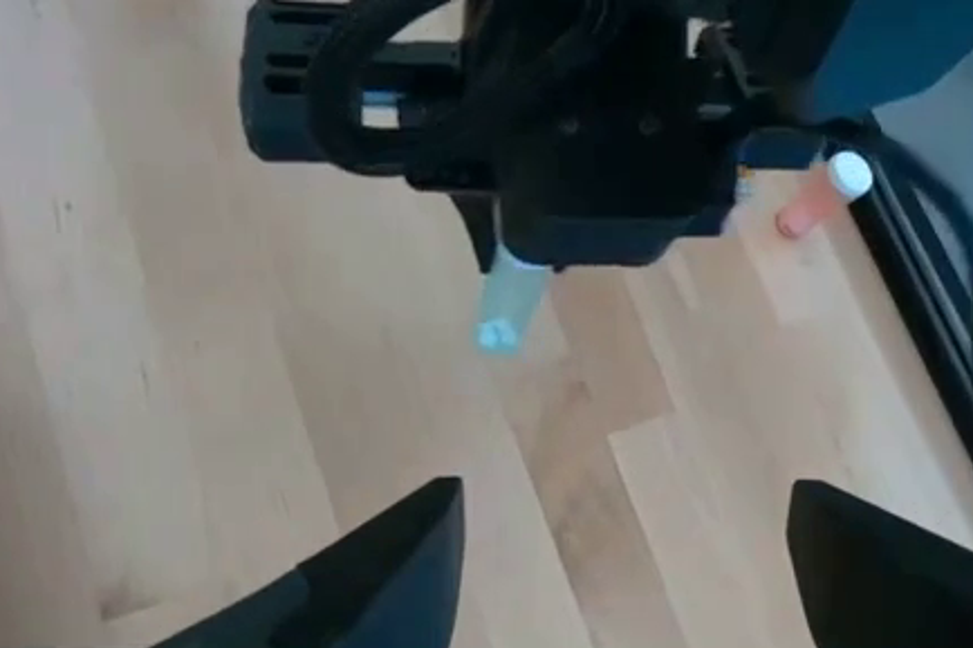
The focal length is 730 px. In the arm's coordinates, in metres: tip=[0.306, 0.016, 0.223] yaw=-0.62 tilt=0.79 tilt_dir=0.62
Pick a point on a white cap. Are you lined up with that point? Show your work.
White cap: pixel (850, 171)
Going straight down, the gripper lands at: (417, 633)
Error right in the image ~ 0.222 m
Error up in the image ~ 0.258 m
Image right, in the arm's axes = (cos(yaw), sin(yaw)) = (cos(-0.62), sin(-0.62)) = (0.814, -0.581)
Image up, in the arm's axes = (-sin(yaw), cos(yaw)) = (0.581, 0.814)
Move = error right * image right + error up * image up = 0.222 * (0.814, -0.581) + 0.258 * (0.581, 0.814) = (0.331, 0.081) m
Target = tip + move = (0.306, 0.016) + (0.331, 0.081) = (0.637, 0.097) m
Distance to move = sqrt(0.331**2 + 0.081**2) = 0.341 m
Lined up (within 0.02 m)? 0.341 >= 0.02, so no
